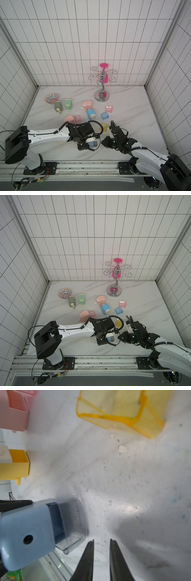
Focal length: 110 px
Measured in 3D, the distance from the pale blue plastic pencil sharpener located at x=25, y=535 to the point at x=67, y=420 is 5.2 inches.
Measured in 3D, the distance from the point at x=48, y=550 to the point at x=140, y=506 is 4.5 inches.
Measured in 3D, the distance from the point at x=121, y=405 to the point at x=142, y=446 is 1.4 inches.
Measured in 3D, the distance from the point at x=91, y=556 to the point at x=14, y=558 is 3.3 inches.
The point at x=140, y=506 appears at a camera distance of 3.4 inches.
Between the pale blue plastic pencil sharpener located at x=25, y=535 and the point at x=121, y=405, the nearer to the camera turns out to be the point at x=121, y=405.
The camera is separated from the point at x=48, y=550 by 5.1 inches.
Measured from the camera, the closer of the point at x=67, y=420 and the point at x=14, y=558 is the point at x=14, y=558.
